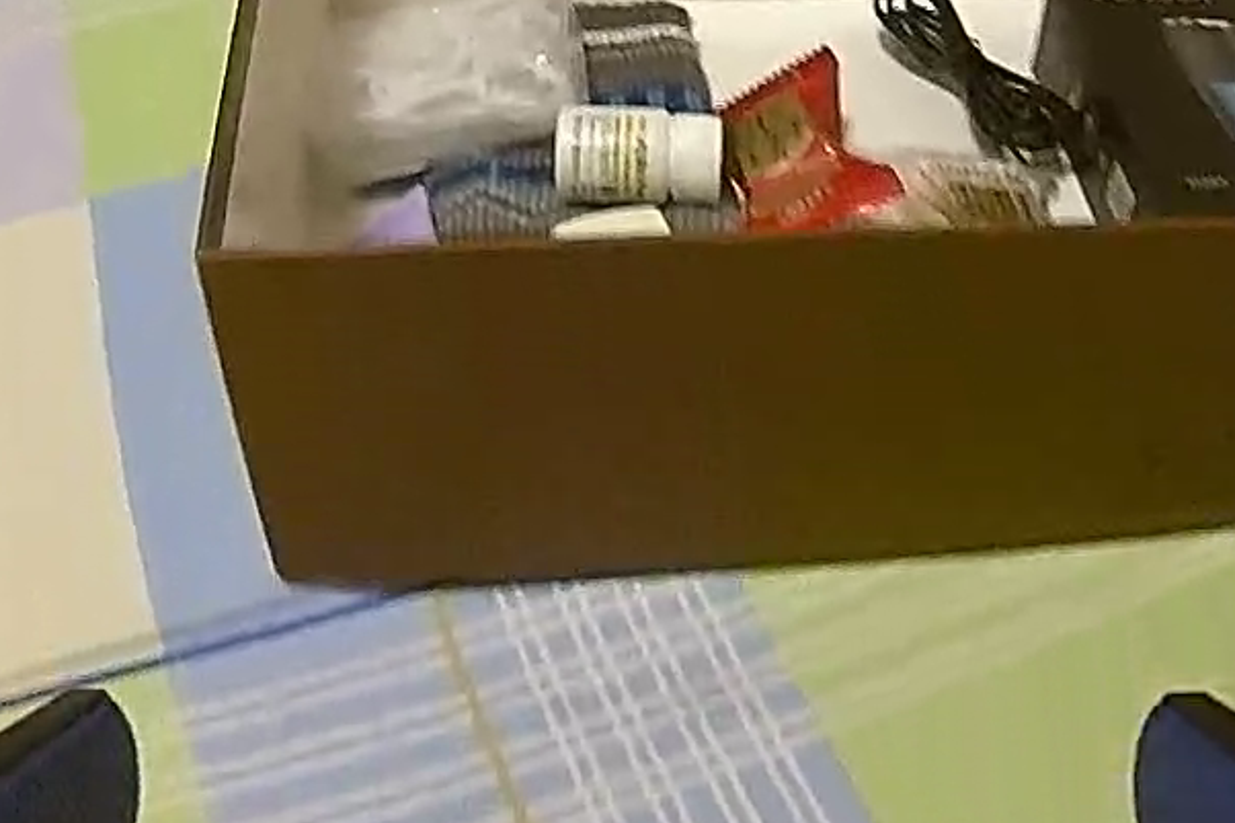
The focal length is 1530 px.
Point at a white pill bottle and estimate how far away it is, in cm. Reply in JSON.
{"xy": [641, 152], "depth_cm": 42.9}
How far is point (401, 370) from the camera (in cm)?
31.9
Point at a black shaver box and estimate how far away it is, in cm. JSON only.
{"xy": [1215, 91], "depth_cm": 45.3}
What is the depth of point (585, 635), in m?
0.377
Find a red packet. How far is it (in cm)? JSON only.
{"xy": [794, 142], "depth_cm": 45.2}
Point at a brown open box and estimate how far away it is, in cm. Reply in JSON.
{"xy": [887, 388], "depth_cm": 33.8}
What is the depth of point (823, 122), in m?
0.466
